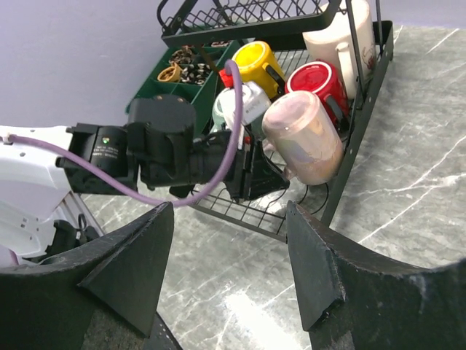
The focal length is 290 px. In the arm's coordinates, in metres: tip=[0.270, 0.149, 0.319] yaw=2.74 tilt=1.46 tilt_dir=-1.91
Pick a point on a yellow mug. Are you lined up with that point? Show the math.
Yellow mug: pixel (256, 61)
Spot straight below the gripper: (345, 300)
Gap right in the picture ≈ -0.060 m
Gap up in the picture ≈ 0.393 m
Picture right, in the arm's axes = (cos(yaw), sin(yaw)) = (cos(2.74), sin(2.74)) = (-0.920, 0.391)
Picture up, in the arm's axes = (-sin(yaw), cos(yaw)) = (-0.391, -0.920)
Move = gap right × picture right + gap up × picture up = -0.060 × (-0.920, 0.391) + 0.393 × (-0.391, -0.920) = (-0.098, -0.385) m
Goal = tip + move = (0.270, 0.149) + (-0.098, -0.385) = (0.172, -0.236) m
Distance to move = √((-0.098)² + (-0.385)²) = 0.397 m
Lined up (within 0.02 m)? 0.397 ≥ 0.02, so no
